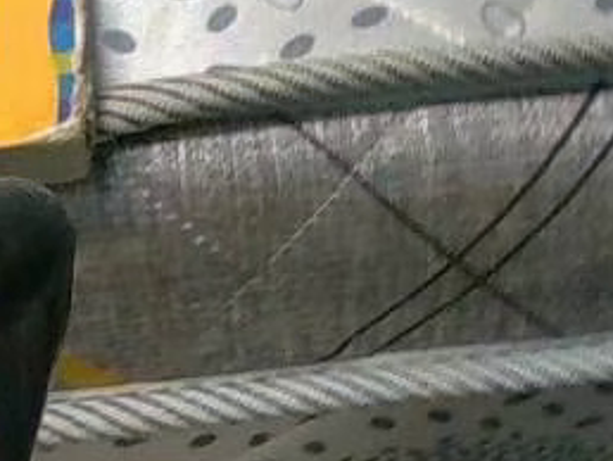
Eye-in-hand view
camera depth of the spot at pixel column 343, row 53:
20 cm
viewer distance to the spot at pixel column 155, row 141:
19 cm
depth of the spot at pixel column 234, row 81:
20 cm
